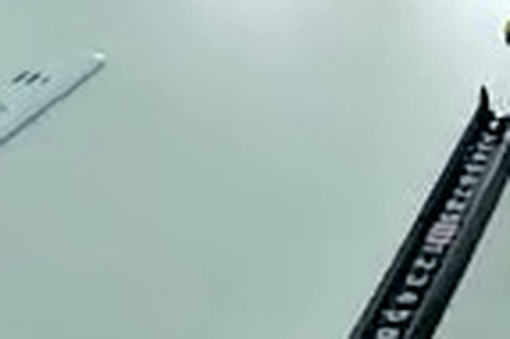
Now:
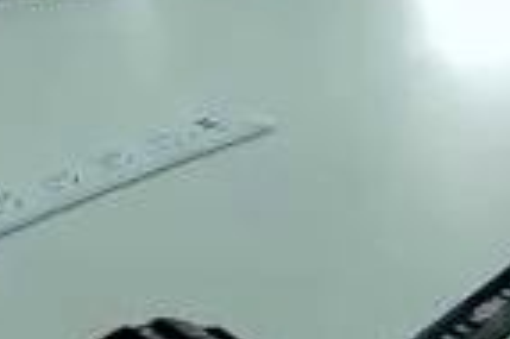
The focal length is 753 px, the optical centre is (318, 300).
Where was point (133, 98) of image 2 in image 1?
out of view
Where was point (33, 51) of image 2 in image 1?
out of view
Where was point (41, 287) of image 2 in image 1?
out of view
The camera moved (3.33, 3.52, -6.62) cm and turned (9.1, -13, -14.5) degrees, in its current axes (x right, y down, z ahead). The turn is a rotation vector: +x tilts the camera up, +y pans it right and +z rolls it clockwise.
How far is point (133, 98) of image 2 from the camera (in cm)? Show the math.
Same point in image 1: out of view, so can't triangulate
Depth by eye ≈ 58.4 cm
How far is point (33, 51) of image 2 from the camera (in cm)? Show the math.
Same point in image 1: out of view, so can't triangulate
Depth by eye ≈ 70.0 cm
